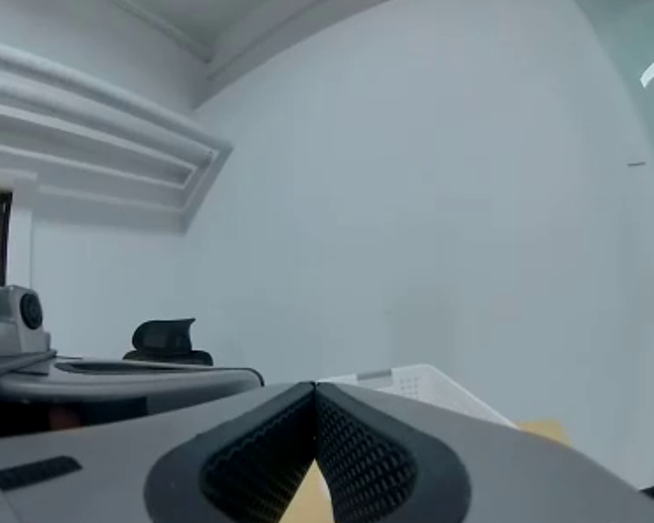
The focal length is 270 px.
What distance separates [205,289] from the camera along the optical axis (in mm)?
1488

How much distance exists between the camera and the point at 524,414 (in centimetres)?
78.8

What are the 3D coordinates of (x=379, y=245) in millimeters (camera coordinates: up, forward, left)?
(62, 1045, -210)

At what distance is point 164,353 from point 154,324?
0.143 metres

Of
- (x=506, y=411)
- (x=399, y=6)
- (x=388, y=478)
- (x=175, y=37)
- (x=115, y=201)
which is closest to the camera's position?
(x=388, y=478)

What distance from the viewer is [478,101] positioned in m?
0.861

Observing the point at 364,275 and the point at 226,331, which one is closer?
the point at 364,275

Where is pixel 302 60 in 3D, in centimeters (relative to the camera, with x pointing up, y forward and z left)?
(107.5, 121.2, 12.9)

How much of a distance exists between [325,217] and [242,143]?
70.1cm

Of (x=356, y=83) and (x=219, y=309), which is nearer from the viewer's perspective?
(x=356, y=83)

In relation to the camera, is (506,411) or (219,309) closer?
(506,411)

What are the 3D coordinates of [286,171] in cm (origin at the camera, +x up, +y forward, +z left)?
(43.6, 124.3, 19.7)

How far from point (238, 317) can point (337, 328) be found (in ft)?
1.870

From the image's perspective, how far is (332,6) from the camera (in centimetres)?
126.5

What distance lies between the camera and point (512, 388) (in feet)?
2.681

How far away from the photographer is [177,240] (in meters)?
1.553

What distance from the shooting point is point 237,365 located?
1379 mm

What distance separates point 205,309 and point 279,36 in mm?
1833

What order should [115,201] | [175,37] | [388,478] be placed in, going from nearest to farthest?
[388,478] → [115,201] → [175,37]

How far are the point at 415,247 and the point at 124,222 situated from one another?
1505 millimetres

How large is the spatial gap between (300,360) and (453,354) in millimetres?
665

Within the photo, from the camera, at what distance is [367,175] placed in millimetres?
1067

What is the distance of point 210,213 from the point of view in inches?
58.30
